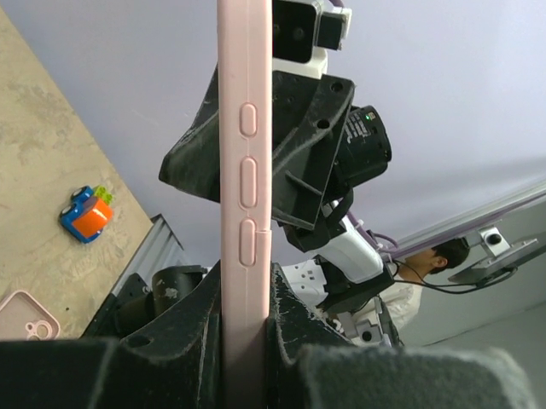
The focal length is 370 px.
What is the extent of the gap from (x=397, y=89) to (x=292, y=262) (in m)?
0.426

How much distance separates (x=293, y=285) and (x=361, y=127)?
12.30 inches

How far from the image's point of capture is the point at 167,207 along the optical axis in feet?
2.644

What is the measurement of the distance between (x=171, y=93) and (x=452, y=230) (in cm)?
63.7

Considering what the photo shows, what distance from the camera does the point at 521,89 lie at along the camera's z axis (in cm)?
69.2

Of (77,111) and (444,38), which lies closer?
(444,38)

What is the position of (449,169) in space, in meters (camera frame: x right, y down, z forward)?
(0.363, -0.071, 0.757)

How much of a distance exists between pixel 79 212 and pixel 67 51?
0.332 meters

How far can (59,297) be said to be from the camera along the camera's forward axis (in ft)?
1.552

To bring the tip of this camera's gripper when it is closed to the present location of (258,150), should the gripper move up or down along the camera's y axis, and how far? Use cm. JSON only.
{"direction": "up", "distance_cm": 3.8}

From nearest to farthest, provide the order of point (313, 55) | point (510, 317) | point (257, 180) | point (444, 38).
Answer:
point (257, 180) → point (313, 55) → point (444, 38) → point (510, 317)

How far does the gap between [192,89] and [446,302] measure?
9.385ft

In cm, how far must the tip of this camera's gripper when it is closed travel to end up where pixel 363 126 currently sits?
21.4

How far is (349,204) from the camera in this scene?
15.45 inches

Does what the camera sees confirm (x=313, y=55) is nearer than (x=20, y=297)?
Yes

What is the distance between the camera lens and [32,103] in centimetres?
58.3

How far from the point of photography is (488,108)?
0.707m

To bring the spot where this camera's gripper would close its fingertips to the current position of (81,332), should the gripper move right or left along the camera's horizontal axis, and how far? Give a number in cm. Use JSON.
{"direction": "left", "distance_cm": 24.7}

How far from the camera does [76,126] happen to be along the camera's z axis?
0.668 meters

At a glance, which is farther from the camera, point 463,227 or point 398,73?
point 463,227

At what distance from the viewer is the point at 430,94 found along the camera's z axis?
69.7cm

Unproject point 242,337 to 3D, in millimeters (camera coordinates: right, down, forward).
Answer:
(-7, 32, 88)

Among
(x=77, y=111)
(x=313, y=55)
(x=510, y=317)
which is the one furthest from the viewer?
(x=510, y=317)

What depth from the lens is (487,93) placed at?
0.695 m

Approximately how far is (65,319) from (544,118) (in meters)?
0.894

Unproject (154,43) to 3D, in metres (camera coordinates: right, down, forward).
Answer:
(-0.214, -0.292, 0.659)

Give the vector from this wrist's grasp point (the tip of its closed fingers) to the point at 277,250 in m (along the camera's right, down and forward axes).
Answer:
(0.020, 0.078, 0.684)
